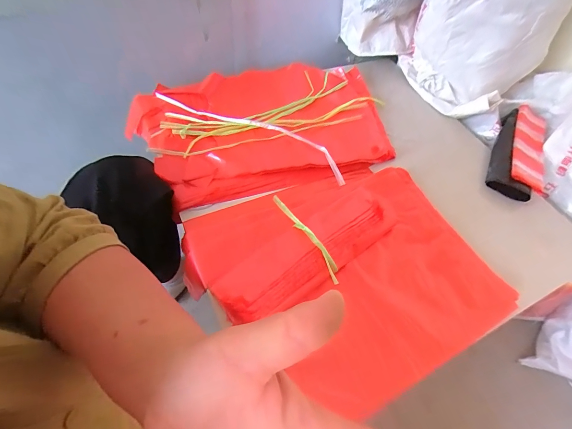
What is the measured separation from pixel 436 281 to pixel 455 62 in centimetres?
57.4

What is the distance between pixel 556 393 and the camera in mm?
861

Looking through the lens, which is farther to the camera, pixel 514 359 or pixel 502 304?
pixel 514 359

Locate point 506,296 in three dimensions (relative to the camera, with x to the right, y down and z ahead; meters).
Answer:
(0.389, 0.145, 0.548)

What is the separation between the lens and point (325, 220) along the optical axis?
23.41 inches

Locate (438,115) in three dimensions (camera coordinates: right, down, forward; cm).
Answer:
(41.7, -27.1, 85.2)

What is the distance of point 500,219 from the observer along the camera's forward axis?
2.242 feet

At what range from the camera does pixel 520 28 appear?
693mm

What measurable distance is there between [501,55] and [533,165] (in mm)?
275

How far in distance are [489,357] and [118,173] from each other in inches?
42.50

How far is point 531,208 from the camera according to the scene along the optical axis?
0.68 metres

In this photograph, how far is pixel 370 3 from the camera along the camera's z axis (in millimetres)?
763

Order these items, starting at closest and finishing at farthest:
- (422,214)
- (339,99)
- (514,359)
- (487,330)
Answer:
(487,330) < (422,214) < (339,99) < (514,359)

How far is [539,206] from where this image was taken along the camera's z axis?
0.68m

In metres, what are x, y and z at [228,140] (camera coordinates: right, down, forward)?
(-0.129, -0.165, 0.693)

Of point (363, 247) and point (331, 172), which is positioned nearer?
point (363, 247)

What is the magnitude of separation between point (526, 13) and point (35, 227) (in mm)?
942

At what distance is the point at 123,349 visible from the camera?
194 millimetres

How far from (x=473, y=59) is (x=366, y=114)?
0.31 meters

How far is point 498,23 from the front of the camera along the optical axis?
2.266 feet

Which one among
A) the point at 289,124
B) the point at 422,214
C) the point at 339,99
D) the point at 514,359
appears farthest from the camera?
the point at 514,359

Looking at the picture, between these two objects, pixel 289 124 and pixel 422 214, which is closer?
pixel 422 214

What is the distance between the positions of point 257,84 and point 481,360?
1001 mm
